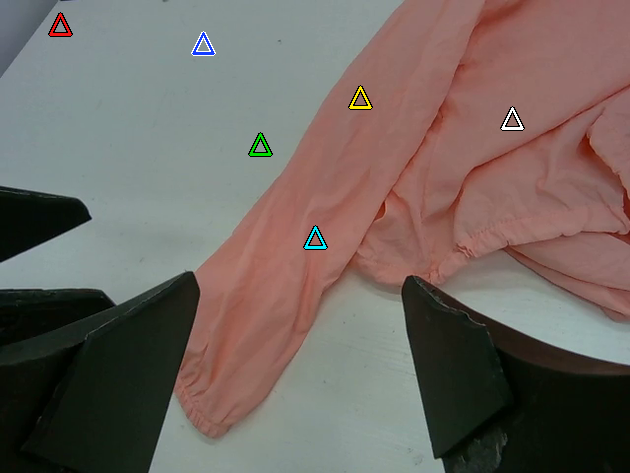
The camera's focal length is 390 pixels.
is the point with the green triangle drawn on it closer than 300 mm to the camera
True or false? false
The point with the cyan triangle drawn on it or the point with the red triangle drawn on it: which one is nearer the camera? point with the cyan triangle drawn on it
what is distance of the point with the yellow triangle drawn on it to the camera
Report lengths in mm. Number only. 377
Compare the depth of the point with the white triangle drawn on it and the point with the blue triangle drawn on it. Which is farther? point with the blue triangle drawn on it
